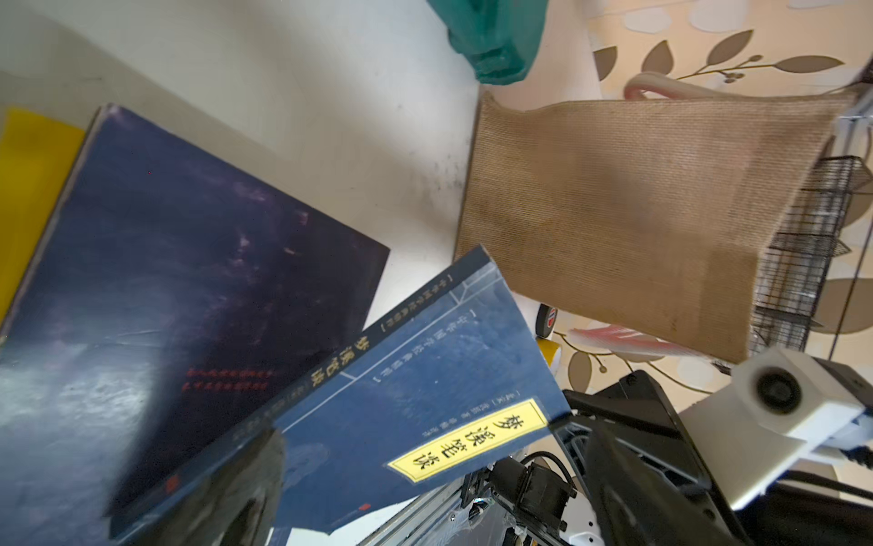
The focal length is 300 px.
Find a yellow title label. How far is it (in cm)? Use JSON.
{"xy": [516, 419], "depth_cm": 17.1}
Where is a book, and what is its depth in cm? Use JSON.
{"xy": [195, 287], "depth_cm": 13.0}
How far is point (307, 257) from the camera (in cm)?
16.7
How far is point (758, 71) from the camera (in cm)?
54.6
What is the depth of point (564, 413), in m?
0.180
